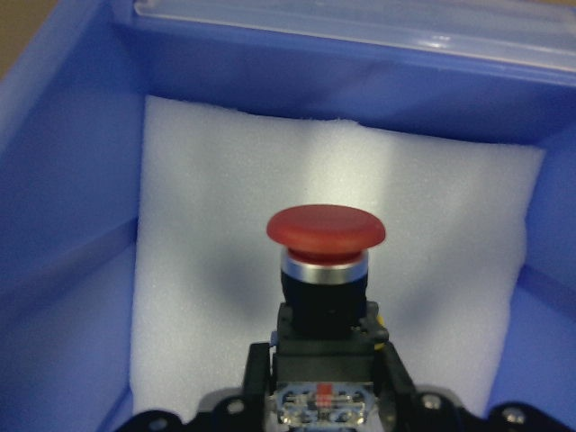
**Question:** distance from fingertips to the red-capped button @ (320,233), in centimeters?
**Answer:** 5.8 cm

